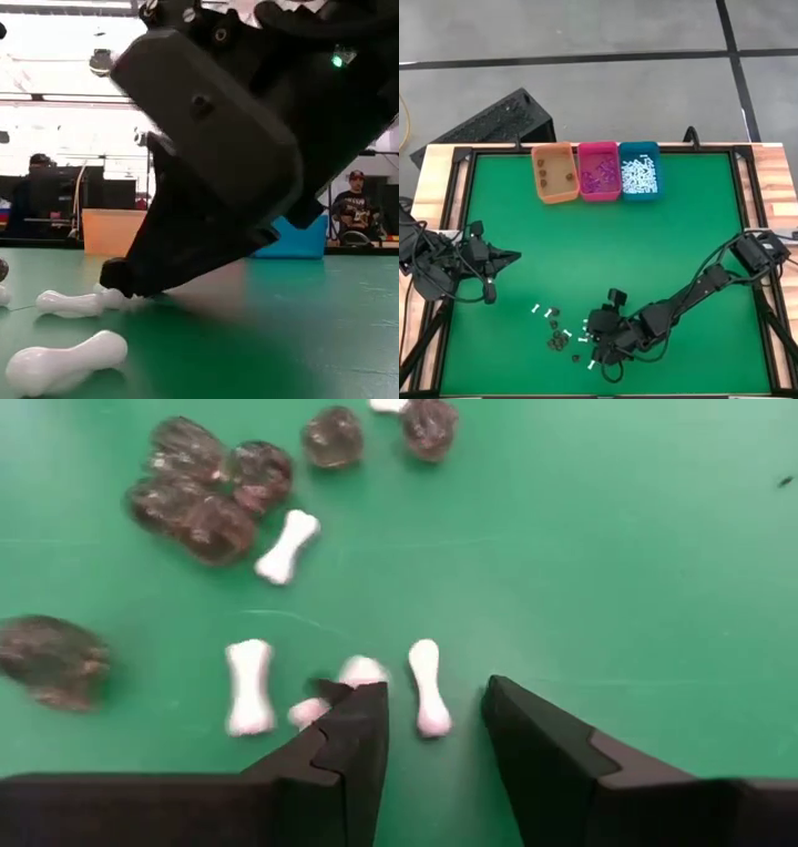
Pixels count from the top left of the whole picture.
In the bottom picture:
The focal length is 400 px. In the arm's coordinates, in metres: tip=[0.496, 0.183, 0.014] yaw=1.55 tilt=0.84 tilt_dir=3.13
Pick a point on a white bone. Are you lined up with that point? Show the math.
White bone: pixel (427, 688)
Spot straight below the gripper: (442, 693)
Error right in the picture ≈ -0.004 m
Error up in the picture ≈ 0.000 m
Picture right, in the arm's axes = (cos(yaw), sin(yaw)) = (cos(1.55), sin(1.55)) = (0.021, 1.000)
Picture up, in the arm's axes = (-sin(yaw), cos(yaw)) = (-1.000, 0.021)
Move = error right × picture right + error up × picture up = -0.004 × (0.021, 1.000) + 0.000 × (-1.000, 0.021) = (0.000, -0.004) m
New position = tip + move = (0.496, 0.183) + (0.000, -0.004) = (0.496, 0.179) m
Length of the move = √(0.000² + (-0.004)²) = 0.004 m
Lined up (within 0.02 m)? 0.004 < 0.02, so yes
